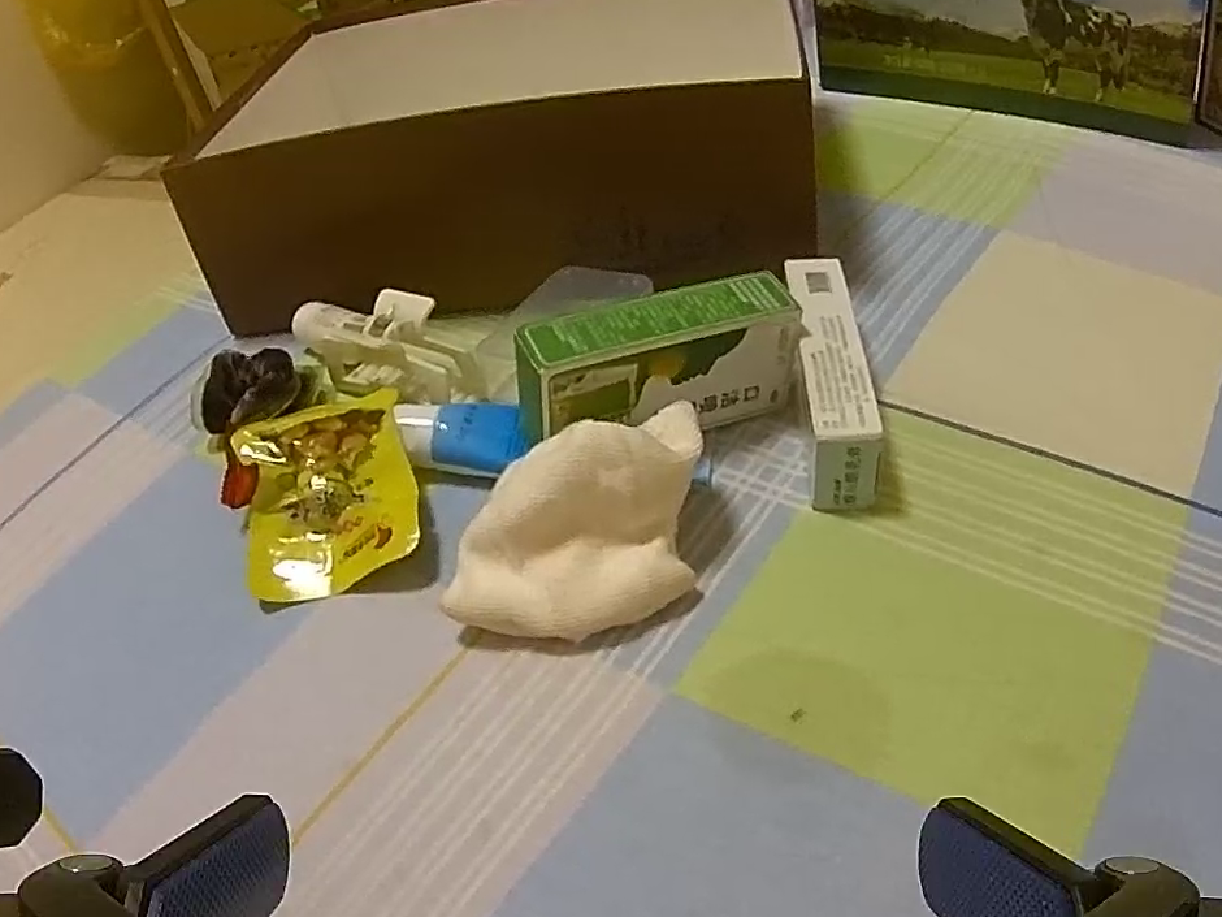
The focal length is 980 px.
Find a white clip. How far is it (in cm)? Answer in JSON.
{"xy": [378, 344], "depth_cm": 43.3}
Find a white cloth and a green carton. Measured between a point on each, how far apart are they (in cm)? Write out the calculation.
White cloth: pixel (580, 532), depth ≈ 34.8 cm
Green carton: pixel (658, 350), depth ≈ 37.3 cm
Difference in the image plane ≈ 7.8 cm
Depth difference = 37.3 - 34.8 = 2.5 cm
Distance = √(difference in the image plane² + depth difference²) = √(7.8² + 2.5²) = 8.2 cm
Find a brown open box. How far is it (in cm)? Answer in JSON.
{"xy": [502, 194], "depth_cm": 45.6}
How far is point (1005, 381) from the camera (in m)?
0.415
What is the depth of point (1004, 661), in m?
0.319
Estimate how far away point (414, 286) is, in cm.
50.5
